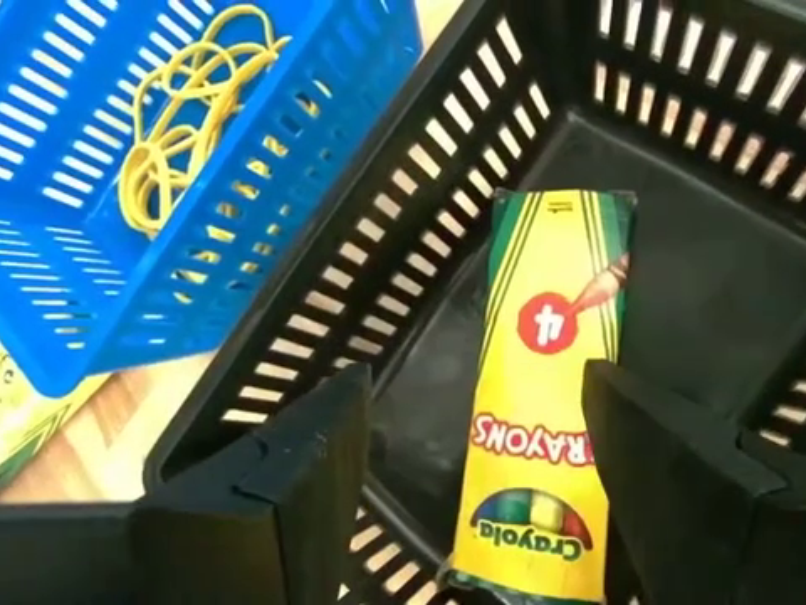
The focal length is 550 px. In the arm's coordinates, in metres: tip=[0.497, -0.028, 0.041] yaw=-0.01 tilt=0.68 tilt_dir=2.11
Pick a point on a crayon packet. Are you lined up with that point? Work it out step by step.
Crayon packet: at (541, 395)
Going straight down, the gripper lands at: (519, 394)
Gap right in the image ~ 0.005 m
Gap up in the image ~ -0.001 m
Image right, in the arm's axes = (cos(yaw), sin(yaw)) = (cos(-0.01), sin(-0.01)) = (1.000, -0.010)
Image up, in the arm's axes = (-sin(yaw), cos(yaw)) = (0.010, 1.000)
Move = gap right * image right + gap up * image up = 0.005 * (1.000, -0.010) + (-0.001) * (0.010, 1.000) = (0.005, -0.001) m
New position = tip + move = (0.497, -0.028) + (0.005, -0.001) = (0.502, -0.029) m
Distance to move = sqrt(0.005**2 + (-0.001)**2) = 0.005 m
Lined up (within 0.02 m)? 0.005 < 0.02, so yes
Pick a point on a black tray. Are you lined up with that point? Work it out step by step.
Black tray: at (776, 252)
Going straight down, the gripper lands at: (519, 394)
Gap right in the image ~ 0.061 m
Gap up in the image ~ 0.035 m
Image right, in the arm's axes = (cos(yaw), sin(yaw)) = (cos(-0.01), sin(-0.01)) = (1.000, -0.010)
Image up, in the arm's axes = (-sin(yaw), cos(yaw)) = (0.010, 1.000)
Move = gap right * image right + gap up * image up = 0.061 * (1.000, -0.010) + 0.035 * (0.010, 1.000) = (0.061, 0.034) m
New position = tip + move = (0.497, -0.028) + (0.061, 0.034) = (0.558, 0.006) m
Distance to move = sqrt(0.061**2 + 0.034**2) = 0.070 m
Lined up (within 0.02 m)? 0.070 >= 0.02, so no
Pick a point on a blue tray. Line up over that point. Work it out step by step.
Blue tray: at (19, 125)
Going straight down, the gripper lands at: (519, 394)
Gap right in the image ~ -0.164 m
Gap up in the image ~ 0.089 m
Image right, in the arm's axes = (cos(yaw), sin(yaw)) = (cos(-0.01), sin(-0.01)) = (1.000, -0.010)
Image up, in the arm's axes = (-sin(yaw), cos(yaw)) = (0.010, 1.000)
Move = gap right * image right + gap up * image up = -0.164 * (1.000, -0.010) + 0.089 * (0.010, 1.000) = (-0.163, 0.091) m
New position = tip + move = (0.497, -0.028) + (-0.163, 0.091) = (0.334, 0.063) m
Distance to move = sqrt((-0.163)**2 + 0.091**2) = 0.187 m
Already lined up (within 0.02 m)? 0.187 >= 0.02, so no
